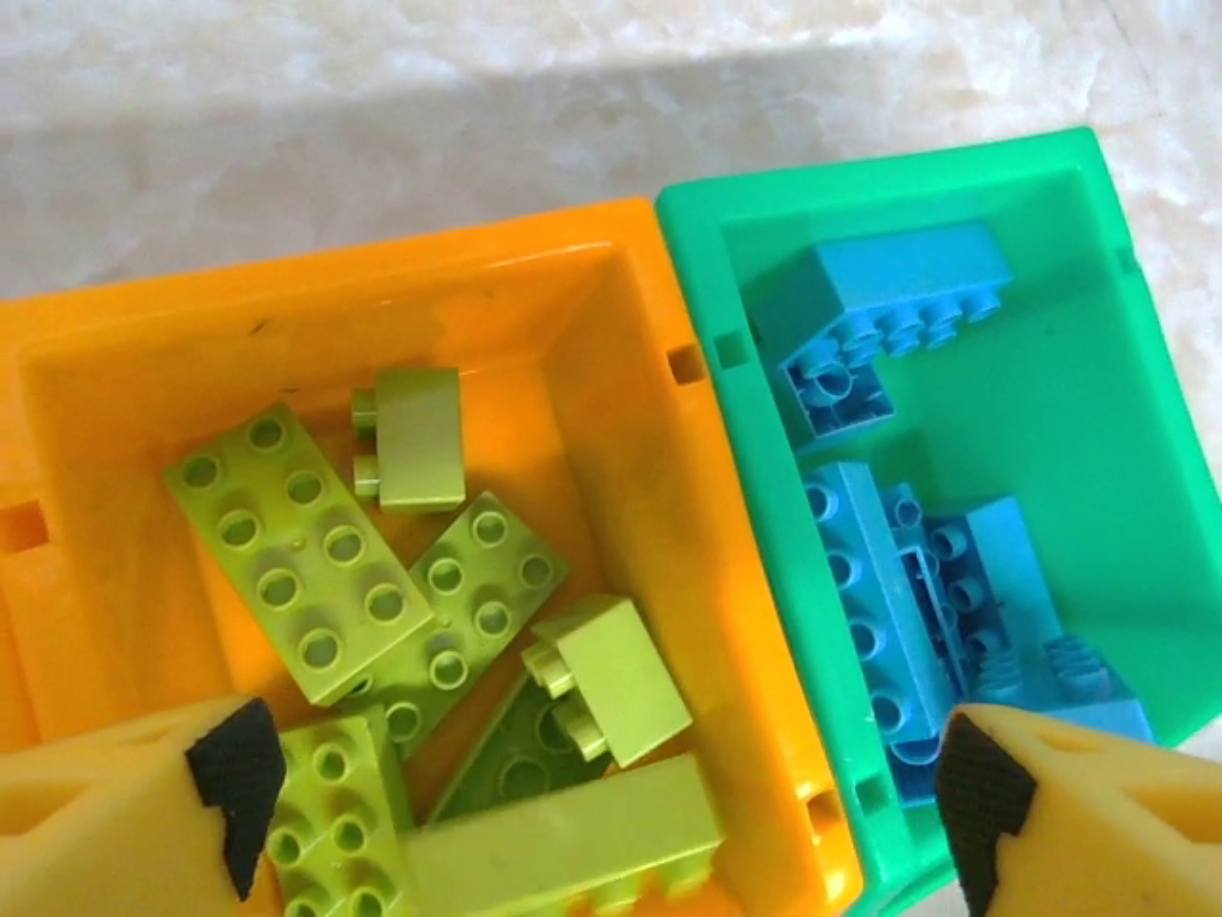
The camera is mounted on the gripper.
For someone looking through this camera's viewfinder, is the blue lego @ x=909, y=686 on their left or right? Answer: right
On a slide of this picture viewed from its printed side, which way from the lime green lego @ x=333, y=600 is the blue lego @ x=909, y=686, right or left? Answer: right
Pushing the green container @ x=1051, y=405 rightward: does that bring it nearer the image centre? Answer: no
